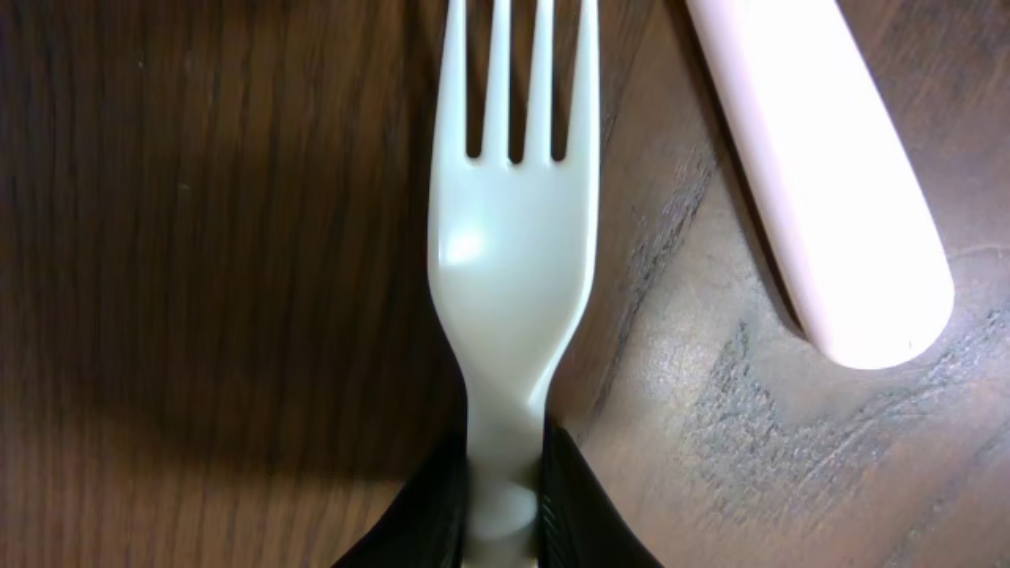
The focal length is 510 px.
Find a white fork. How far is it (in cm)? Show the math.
Location: (510, 210)
Endpoints: (429, 278), (590, 285)
Span in pixels = √((590 - 429)² + (285 - 278)²) = 161 px
True span ≈ 2.5 cm
Depth = focal length × true span / span in pixels = 510 × 2.5 / 161 = 7.9 cm
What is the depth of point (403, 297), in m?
0.087
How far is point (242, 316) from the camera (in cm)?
8.9
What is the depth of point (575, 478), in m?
0.076
